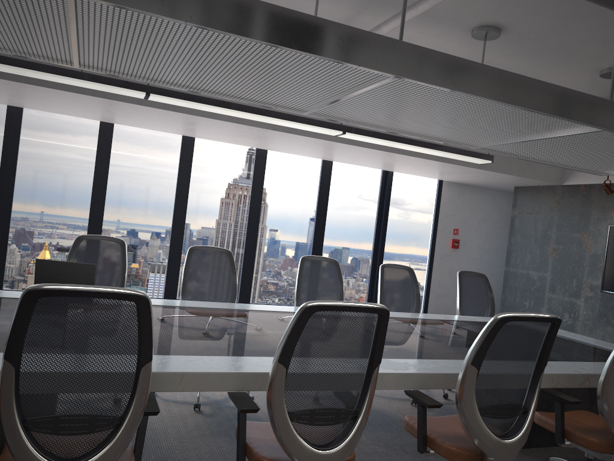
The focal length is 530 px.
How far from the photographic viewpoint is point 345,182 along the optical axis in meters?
8.98

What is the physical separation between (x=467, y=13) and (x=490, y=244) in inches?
252

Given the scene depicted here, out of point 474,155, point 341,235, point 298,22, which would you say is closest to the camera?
point 298,22

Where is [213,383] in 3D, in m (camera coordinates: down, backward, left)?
(0.67, -2.33, 0.41)

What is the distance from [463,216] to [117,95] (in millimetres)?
6528

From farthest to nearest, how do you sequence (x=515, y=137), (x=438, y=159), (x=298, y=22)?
(x=438, y=159), (x=515, y=137), (x=298, y=22)

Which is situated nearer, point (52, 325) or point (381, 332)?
point (52, 325)

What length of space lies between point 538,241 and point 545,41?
4.44 m

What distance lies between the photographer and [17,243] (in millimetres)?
7170

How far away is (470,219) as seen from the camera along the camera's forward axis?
9.90 m

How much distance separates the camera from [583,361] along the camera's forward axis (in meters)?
3.61

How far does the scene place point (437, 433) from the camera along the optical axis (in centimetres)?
270

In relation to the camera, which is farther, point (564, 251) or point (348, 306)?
point (564, 251)

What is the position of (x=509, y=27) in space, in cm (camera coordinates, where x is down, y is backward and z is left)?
(-176, -461, -176)

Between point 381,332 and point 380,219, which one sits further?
point 380,219

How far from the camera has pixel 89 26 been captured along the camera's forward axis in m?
2.71

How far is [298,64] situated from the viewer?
2.93 metres

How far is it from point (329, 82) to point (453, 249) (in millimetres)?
7149

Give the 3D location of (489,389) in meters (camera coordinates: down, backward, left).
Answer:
(0.77, -2.58, -0.89)

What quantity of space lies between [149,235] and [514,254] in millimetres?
5942

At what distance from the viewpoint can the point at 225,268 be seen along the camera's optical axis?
181 inches

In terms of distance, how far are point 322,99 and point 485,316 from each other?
10.5 feet

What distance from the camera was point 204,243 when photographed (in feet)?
26.7
